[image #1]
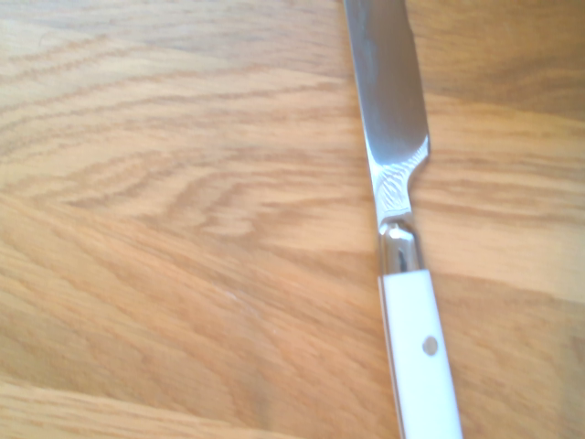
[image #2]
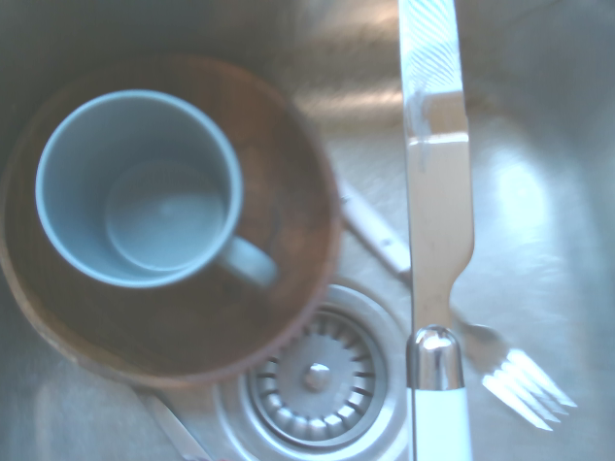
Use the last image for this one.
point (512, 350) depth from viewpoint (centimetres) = 34.6
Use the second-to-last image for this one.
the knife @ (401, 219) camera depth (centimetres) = 16.1
